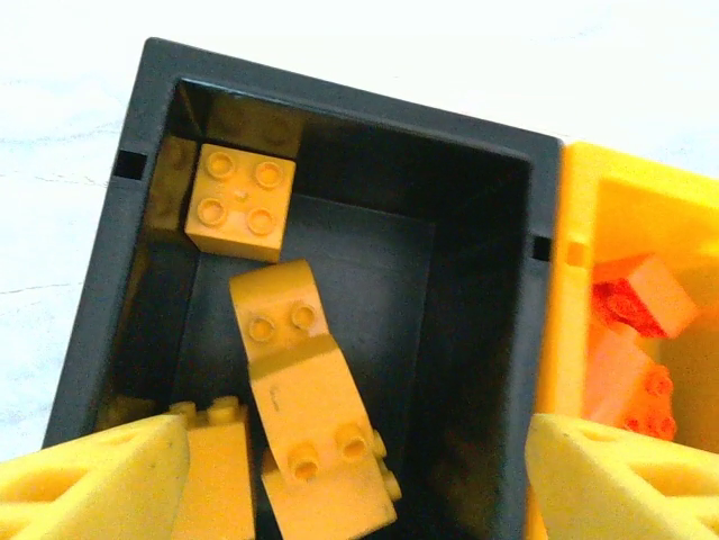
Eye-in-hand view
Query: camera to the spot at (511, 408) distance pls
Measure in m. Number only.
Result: 0.118
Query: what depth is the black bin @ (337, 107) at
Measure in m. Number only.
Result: 0.119
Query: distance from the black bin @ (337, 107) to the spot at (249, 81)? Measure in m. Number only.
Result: 0.024
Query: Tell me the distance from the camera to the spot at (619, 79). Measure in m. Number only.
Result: 0.231
